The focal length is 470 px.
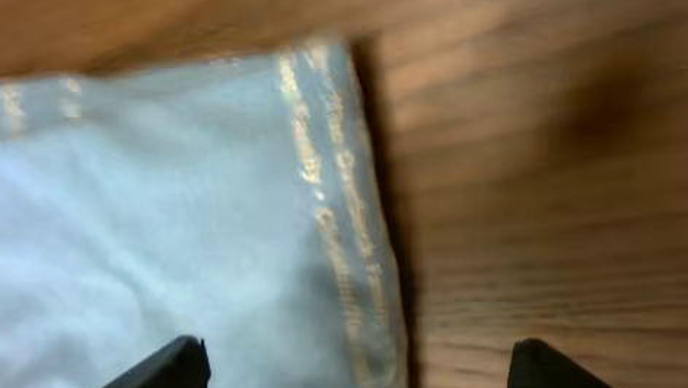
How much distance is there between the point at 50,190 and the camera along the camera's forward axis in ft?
0.589

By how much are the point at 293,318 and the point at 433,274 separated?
0.048 metres

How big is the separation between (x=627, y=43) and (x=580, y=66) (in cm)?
1.2

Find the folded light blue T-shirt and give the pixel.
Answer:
(99, 220)

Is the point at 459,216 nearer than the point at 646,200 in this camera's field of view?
No

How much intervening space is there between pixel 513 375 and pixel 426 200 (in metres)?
0.064

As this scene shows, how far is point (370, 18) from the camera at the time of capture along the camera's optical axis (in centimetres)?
13.6

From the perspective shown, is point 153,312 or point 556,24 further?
point 153,312

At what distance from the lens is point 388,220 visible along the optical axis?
0.504 feet

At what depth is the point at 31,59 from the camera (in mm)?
188

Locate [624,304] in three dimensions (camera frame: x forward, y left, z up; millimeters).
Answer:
(134, -82, -32)

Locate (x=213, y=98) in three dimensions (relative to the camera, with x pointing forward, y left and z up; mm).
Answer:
(151, 41, 30)

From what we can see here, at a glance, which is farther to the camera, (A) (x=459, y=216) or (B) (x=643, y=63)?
(A) (x=459, y=216)

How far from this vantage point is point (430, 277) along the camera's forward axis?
154 mm

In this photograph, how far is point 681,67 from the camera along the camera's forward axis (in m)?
0.113

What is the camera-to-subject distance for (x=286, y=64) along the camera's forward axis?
0.455 feet

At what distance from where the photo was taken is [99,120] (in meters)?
0.167

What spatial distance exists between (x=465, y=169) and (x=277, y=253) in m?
0.065
